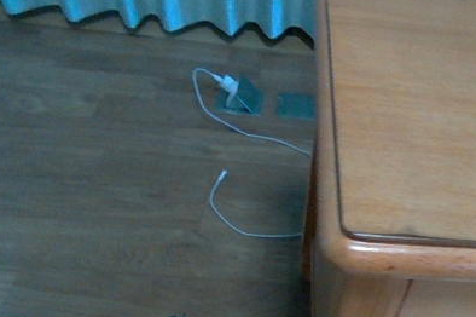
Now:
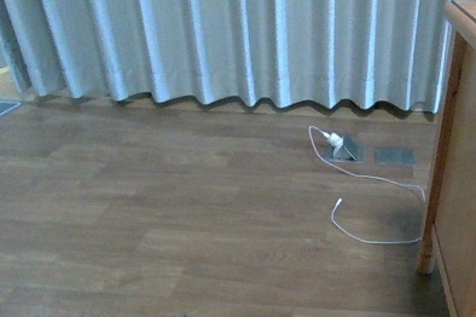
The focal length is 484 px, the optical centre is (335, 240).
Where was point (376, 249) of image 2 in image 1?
[256, 245]
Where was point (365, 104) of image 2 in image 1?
[272, 32]
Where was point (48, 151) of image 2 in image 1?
out of view
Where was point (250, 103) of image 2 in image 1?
[131, 24]
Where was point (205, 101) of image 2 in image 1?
[73, 16]
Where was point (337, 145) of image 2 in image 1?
[231, 91]
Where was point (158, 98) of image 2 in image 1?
[10, 9]
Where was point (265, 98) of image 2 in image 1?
[152, 15]
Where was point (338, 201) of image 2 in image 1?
[222, 174]
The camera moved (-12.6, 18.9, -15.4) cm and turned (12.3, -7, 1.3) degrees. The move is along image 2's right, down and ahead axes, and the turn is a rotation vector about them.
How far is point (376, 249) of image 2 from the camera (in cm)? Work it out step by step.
In image 1: (256, 245)
Lens distortion: small
Corrected for the turn = (256, 245) rotated by (-12.3, 7, -1.3) degrees = (316, 351)
Parallax in y = 351 − 249 = 102 px
Pixels from centre = 351 − 240 = 111 px
Depth = (focal length × move down − pixels from centre × move ahead) / parallax = (484 × 18.9 − 111 × (-15.4)) / 102 = (9147.6 − (-1709.4)) / 102 = 10857 / 102 = 106.4 cm
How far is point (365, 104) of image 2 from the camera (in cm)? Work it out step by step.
In image 1: (272, 32)
Lens distortion: small
Corrected for the turn = (272, 32) rotated by (-12.3, 7, -1.3) degrees = (331, 148)
Parallax in y = 148 − 104 = 44 px
Pixels from centre = 148 − 240 = -92 px
Depth = (focal length × move down − pixels from centre × move ahead) / parallax = (484 × 18.9 − (-92) × (-15.4)) / 44 = (9147.6 − 1416.8) / 44 = 7730.8 / 44 = 175.7 cm
